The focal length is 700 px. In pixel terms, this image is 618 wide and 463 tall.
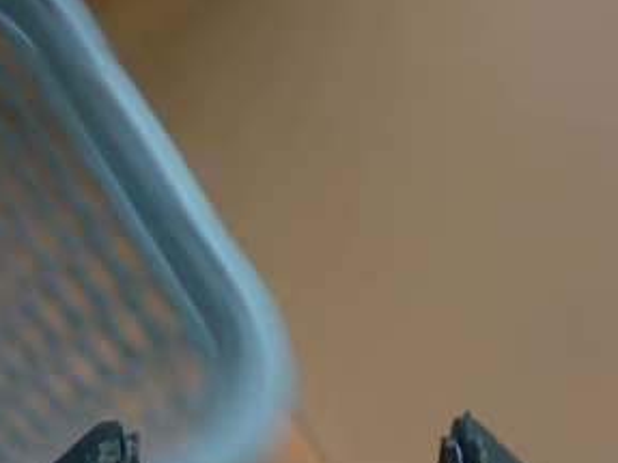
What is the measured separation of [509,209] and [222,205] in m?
0.302

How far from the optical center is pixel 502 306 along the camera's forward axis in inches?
22.93

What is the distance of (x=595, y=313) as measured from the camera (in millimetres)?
543

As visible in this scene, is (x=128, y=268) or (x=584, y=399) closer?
(x=128, y=268)

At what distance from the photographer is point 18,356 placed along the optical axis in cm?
41.0

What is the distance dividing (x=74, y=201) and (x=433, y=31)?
341 mm

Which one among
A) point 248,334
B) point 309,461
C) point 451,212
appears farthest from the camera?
point 309,461

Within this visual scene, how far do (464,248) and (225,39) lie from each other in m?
0.316

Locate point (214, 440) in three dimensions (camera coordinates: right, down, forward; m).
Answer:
(-0.040, 0.088, 0.297)

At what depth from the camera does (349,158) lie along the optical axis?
0.640 metres

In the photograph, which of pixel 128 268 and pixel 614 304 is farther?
pixel 614 304

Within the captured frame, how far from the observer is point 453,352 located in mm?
614

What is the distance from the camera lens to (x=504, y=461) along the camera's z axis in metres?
0.080

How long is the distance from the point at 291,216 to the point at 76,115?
1.131 ft

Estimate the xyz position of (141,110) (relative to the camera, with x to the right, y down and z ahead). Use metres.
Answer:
(-0.087, -0.062, 0.356)

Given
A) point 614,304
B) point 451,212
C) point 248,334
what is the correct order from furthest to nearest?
point 451,212 → point 614,304 → point 248,334

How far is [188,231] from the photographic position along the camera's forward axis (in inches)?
13.48

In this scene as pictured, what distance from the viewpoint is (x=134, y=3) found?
2.414ft

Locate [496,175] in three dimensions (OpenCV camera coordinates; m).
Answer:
(0.151, -0.045, 0.568)

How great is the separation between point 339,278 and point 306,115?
0.158 m

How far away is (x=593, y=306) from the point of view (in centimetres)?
54.3

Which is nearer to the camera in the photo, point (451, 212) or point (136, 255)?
point (136, 255)

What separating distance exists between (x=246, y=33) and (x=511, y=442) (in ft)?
1.465
